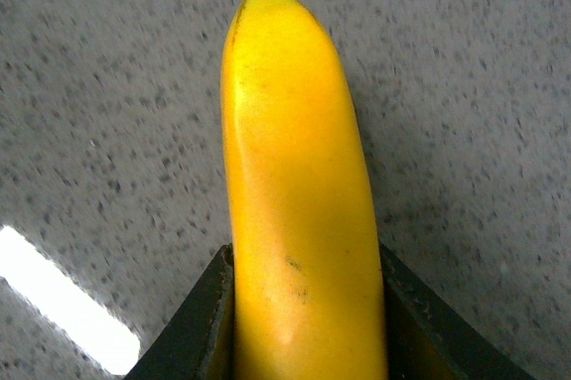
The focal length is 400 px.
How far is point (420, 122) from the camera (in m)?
0.135
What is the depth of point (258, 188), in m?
0.079
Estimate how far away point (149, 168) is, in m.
0.125
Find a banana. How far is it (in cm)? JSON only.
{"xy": [309, 333], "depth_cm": 7.1}
